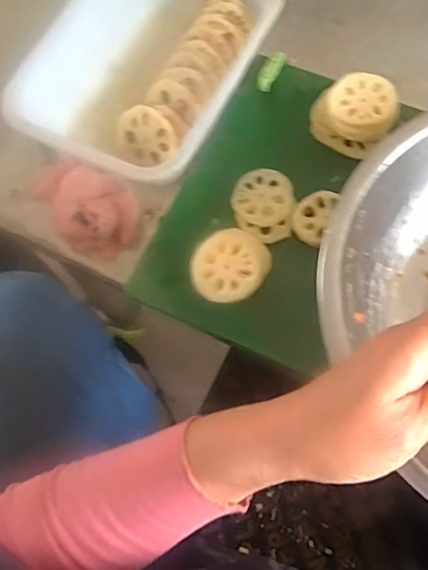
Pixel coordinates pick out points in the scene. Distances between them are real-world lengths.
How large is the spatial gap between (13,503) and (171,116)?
0.376 m

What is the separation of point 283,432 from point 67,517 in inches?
5.78

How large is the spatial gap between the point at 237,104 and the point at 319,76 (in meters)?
0.105

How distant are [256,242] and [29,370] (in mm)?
240

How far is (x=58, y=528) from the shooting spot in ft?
1.032

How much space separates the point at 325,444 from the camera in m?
0.250

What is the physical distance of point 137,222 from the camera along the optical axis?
1.811 ft

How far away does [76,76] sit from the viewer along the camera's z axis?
587 millimetres

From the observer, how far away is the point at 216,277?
0.491 meters

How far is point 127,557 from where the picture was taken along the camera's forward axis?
314 mm

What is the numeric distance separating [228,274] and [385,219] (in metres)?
0.156

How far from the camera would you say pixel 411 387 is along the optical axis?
254 mm

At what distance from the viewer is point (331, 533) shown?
80.7 cm

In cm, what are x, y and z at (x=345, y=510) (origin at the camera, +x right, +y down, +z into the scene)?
(21.3, 35.9, 81.6)

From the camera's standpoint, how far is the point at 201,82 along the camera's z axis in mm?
547

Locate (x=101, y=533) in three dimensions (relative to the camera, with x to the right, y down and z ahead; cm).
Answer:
(-6.3, 14.3, 30.6)

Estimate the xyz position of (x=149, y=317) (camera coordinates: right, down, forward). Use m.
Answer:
(-0.108, 0.058, 0.939)
